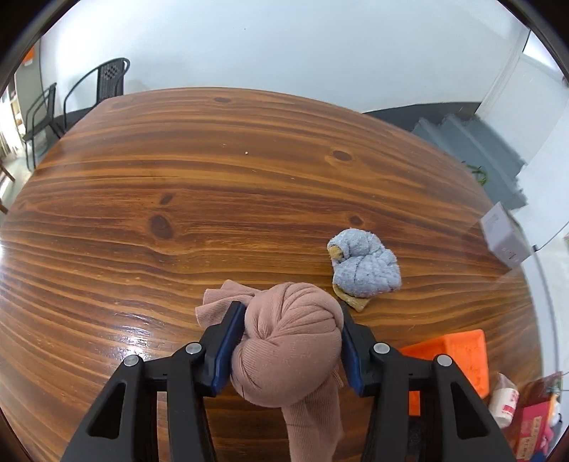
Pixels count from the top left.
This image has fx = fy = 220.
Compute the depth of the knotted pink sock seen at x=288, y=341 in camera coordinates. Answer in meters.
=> Approximately 0.082 meters.
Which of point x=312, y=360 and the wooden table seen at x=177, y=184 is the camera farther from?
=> The wooden table seen at x=177, y=184.
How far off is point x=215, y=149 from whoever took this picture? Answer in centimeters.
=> Approximately 21.6 centimeters.
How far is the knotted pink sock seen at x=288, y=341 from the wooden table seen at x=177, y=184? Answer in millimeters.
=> Approximately 173 millimeters.
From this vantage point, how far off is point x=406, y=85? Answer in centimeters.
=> Approximately 108.3 centimeters.
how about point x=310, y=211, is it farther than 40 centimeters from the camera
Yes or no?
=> No.
